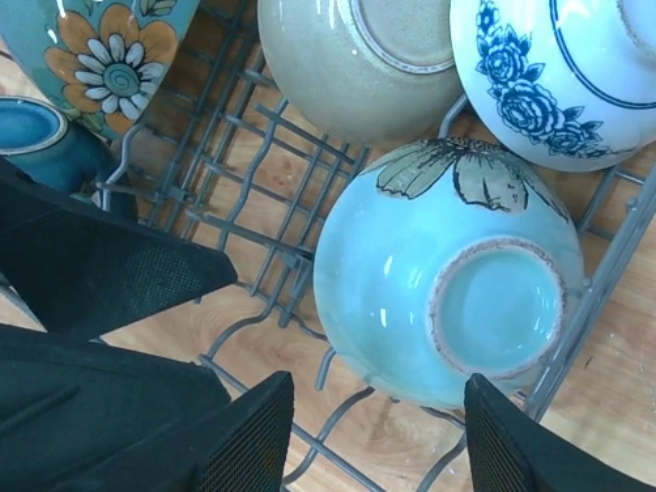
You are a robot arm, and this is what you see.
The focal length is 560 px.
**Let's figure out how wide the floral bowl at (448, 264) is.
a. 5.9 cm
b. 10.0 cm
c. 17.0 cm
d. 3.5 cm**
b

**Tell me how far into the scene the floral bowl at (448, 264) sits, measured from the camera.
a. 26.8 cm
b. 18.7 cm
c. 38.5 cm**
b

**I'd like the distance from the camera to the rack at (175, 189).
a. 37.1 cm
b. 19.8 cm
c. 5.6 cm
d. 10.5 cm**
a

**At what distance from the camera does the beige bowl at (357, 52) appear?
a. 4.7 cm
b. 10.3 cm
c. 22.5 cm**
c

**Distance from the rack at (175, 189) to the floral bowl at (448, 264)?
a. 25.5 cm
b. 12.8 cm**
a

